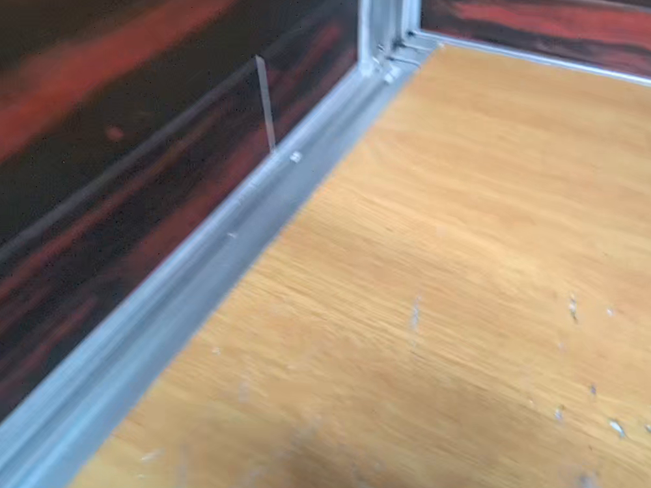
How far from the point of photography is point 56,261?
0.250 m

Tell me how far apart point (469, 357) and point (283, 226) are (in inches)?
5.54

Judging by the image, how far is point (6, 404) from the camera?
242 mm

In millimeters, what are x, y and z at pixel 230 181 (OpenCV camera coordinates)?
(-72, -43, 347)

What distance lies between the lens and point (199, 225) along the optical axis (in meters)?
0.329

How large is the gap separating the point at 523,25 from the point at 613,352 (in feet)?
1.033

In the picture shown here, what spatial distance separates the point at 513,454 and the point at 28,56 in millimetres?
273

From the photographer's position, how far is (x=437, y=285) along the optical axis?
0.804 ft

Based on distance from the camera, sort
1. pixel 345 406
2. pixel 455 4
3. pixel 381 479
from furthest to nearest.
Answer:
pixel 455 4
pixel 345 406
pixel 381 479

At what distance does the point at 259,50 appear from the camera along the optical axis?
0.339 meters

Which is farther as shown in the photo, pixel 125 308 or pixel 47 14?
pixel 125 308

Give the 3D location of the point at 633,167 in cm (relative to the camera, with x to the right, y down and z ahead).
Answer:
(21.7, -4.9, 30.1)

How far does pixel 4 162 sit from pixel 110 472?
142mm

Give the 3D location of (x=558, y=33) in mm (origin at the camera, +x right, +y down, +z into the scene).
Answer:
(212, -176, 400)

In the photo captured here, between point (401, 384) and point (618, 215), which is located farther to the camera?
point (618, 215)

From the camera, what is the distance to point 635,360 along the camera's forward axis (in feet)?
0.674

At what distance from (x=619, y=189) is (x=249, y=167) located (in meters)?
0.268

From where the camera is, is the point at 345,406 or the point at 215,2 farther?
the point at 215,2

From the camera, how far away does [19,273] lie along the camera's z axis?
0.234 metres

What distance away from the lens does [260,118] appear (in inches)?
14.07

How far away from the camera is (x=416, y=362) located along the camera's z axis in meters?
0.214

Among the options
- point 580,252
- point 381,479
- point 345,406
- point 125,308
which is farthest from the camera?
point 125,308

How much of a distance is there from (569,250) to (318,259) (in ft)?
0.493
